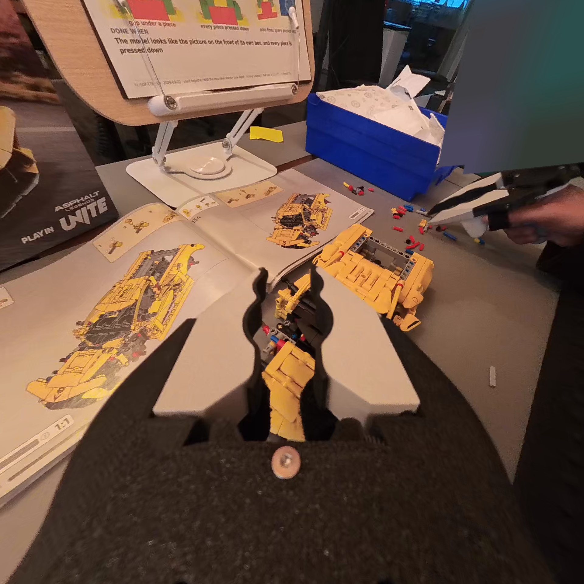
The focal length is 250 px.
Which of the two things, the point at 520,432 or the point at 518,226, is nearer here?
the point at 520,432

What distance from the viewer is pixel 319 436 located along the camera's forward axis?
174mm

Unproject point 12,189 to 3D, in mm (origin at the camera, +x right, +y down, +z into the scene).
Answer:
(-266, -98, 234)

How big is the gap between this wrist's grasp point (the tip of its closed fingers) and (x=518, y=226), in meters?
0.372

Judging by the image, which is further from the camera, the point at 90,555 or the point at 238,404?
the point at 238,404

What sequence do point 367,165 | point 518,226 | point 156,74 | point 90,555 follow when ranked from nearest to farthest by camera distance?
1. point 90,555
2. point 156,74
3. point 518,226
4. point 367,165

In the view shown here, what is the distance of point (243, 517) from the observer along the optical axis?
4.3cm

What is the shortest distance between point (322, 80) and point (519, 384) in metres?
2.747

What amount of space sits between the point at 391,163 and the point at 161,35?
1.227 feet

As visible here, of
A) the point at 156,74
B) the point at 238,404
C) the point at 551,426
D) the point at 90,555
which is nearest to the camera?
the point at 90,555

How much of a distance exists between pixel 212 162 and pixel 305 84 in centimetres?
20.0

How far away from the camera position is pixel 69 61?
21.2cm

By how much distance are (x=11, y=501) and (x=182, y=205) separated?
0.320 m

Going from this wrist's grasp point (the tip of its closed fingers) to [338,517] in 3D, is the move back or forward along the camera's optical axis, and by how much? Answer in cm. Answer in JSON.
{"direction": "back", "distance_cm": 11.0}

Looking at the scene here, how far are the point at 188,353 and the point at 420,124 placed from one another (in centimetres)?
57.2

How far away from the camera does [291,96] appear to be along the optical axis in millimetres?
355

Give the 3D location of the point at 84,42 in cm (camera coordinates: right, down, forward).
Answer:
(-18.1, -21.8, 21.4)

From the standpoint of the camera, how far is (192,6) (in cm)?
25.8

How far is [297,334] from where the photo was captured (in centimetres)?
23.2

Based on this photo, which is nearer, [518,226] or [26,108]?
[26,108]

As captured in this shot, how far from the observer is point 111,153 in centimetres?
151.9

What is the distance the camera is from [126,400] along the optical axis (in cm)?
6.5

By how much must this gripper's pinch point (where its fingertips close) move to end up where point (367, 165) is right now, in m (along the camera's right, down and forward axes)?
(0.149, -0.233, 0.329)

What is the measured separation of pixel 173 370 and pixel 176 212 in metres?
0.326

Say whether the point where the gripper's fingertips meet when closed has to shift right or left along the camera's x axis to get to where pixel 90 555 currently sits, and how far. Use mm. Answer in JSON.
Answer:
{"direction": "left", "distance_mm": 32}

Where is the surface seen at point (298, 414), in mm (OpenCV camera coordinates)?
(5, 88, 176)

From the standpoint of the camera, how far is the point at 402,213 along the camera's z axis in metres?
0.433
